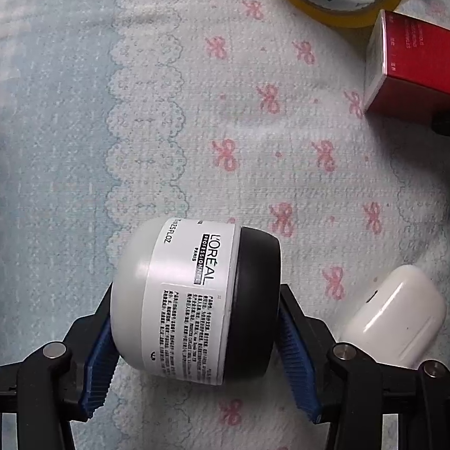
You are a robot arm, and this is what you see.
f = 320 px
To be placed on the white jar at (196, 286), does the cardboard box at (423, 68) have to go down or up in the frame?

down

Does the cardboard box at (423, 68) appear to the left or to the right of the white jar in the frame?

right

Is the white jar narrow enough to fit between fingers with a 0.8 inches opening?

no

